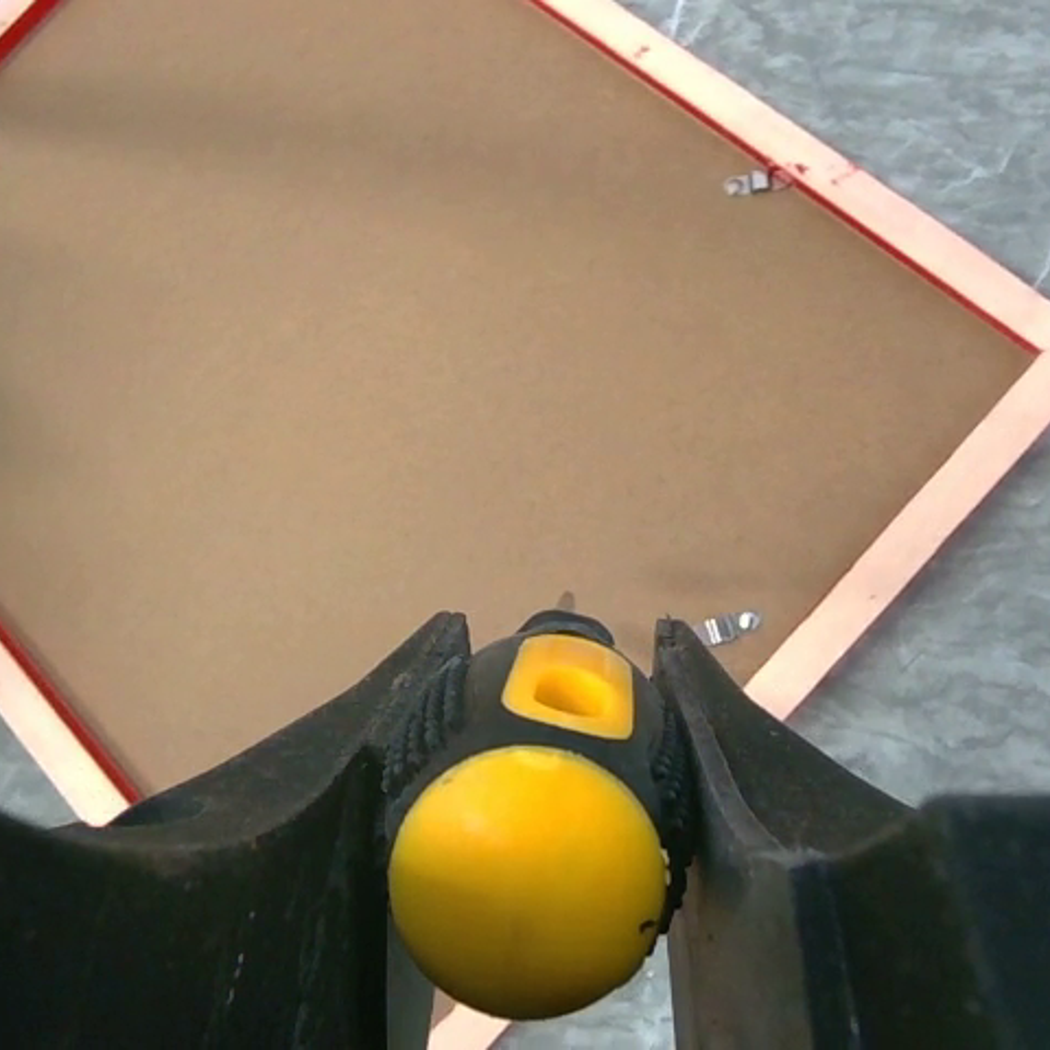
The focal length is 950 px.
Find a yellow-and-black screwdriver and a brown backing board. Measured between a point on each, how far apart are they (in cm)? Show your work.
Yellow-and-black screwdriver: pixel (537, 755), depth ≈ 9.1 cm
Brown backing board: pixel (337, 344), depth ≈ 34.6 cm
Offset across the image ≈ 12.4 cm
Depth offset = 34.6 - 9.1 = 25.5 cm
Distance = √(offset across the image² + depth offset²) = √(12.4² + 25.5²) = 28.4 cm
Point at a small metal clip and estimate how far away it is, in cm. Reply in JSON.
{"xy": [738, 624], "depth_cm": 29.8}
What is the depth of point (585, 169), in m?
0.343
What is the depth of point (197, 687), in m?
0.327
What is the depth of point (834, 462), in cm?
30.4
